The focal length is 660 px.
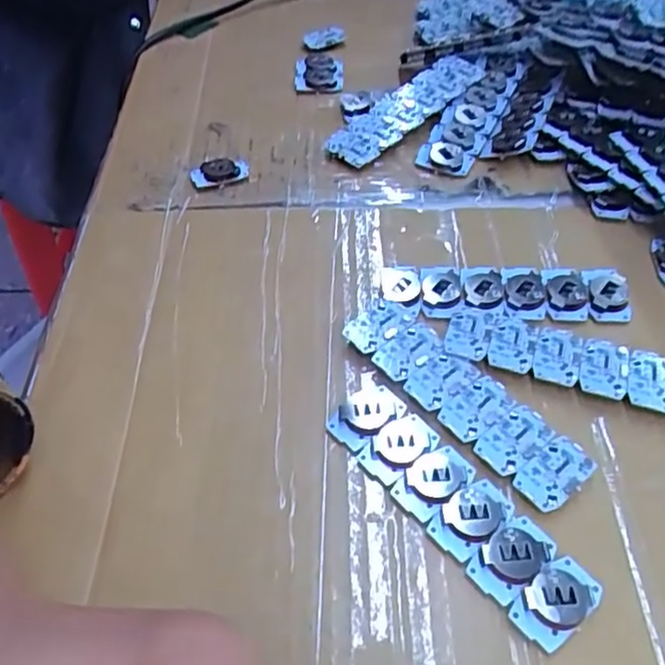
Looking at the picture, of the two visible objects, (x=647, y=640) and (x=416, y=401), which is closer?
(x=647, y=640)

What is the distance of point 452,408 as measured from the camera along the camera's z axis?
0.826 ft

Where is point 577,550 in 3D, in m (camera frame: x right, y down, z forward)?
(0.082, 0.073, 0.219)

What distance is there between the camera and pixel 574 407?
259mm

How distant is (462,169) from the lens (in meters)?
0.35

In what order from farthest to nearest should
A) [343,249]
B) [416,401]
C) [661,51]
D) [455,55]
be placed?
[455,55], [661,51], [343,249], [416,401]

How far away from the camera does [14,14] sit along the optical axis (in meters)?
0.64

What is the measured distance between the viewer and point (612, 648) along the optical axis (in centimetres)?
20.1

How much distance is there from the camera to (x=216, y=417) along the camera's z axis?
25.7cm

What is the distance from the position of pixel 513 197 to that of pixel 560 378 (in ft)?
0.39

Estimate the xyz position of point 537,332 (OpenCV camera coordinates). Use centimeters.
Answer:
(8.6, 0.0, 27.5)

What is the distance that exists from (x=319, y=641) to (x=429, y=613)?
36 mm

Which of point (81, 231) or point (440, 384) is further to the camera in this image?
point (81, 231)

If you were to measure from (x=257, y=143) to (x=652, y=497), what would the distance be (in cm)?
26.6

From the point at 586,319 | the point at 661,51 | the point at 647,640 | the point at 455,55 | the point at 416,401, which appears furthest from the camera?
the point at 455,55

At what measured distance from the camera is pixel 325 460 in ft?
0.81

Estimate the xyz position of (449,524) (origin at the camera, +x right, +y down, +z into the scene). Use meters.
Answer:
(0.040, 0.065, 0.224)

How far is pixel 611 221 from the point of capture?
0.32 metres

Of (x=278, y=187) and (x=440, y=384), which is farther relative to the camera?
(x=278, y=187)

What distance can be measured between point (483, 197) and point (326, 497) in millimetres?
182

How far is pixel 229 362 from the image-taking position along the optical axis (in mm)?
274

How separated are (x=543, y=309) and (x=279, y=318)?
11.4cm

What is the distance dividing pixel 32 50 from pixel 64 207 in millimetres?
183
